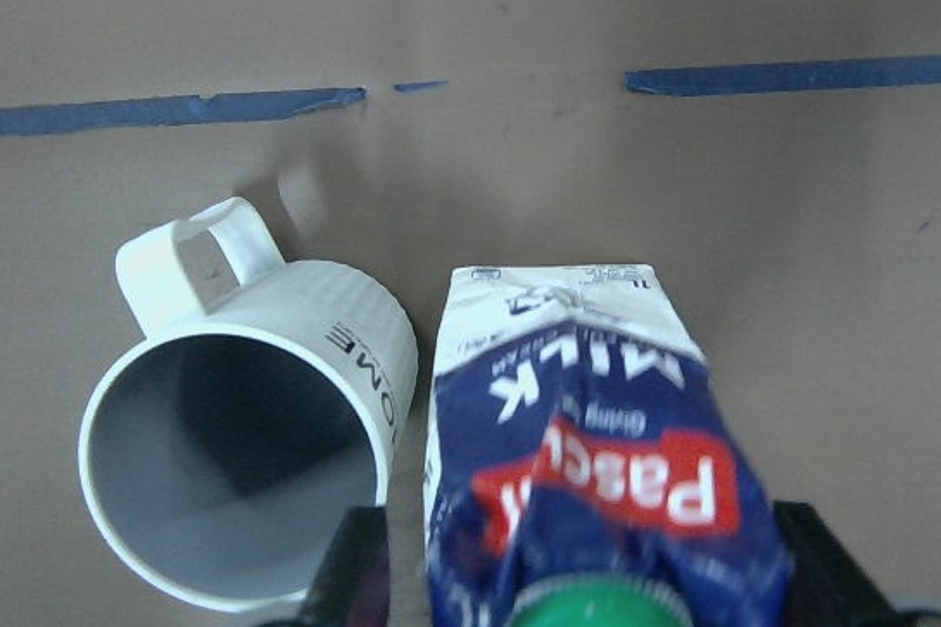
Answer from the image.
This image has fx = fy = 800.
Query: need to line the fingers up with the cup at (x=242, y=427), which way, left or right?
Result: Looks like left.
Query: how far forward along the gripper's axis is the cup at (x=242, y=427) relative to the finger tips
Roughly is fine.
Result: The cup at (x=242, y=427) is 0.13 m ahead.
